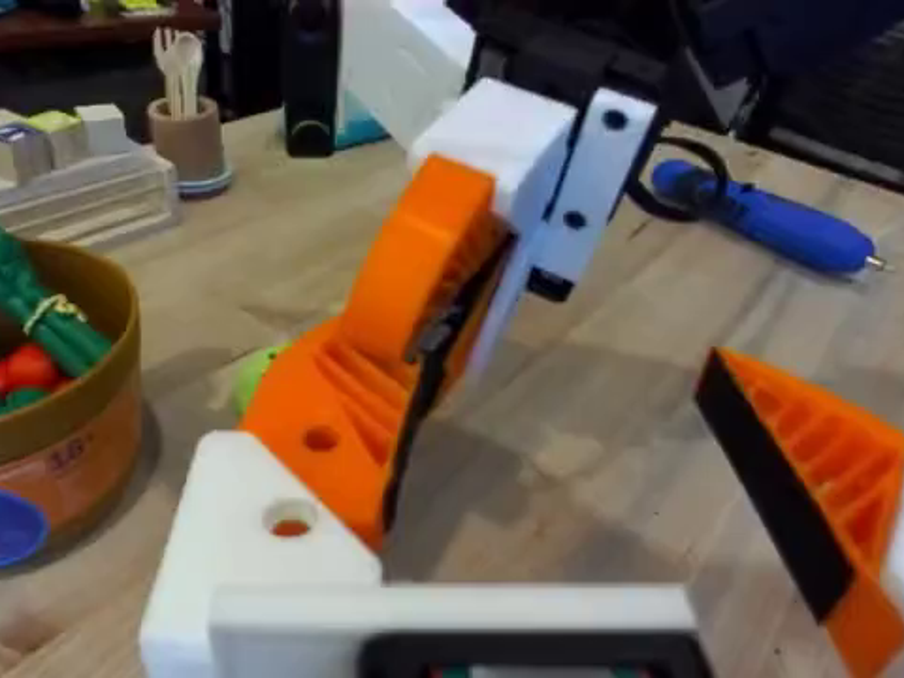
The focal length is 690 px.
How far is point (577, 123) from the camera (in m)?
0.213
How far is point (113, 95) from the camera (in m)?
2.907
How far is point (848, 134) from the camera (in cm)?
144.5
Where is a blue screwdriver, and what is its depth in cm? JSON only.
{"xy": [793, 228], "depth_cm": 60.1}
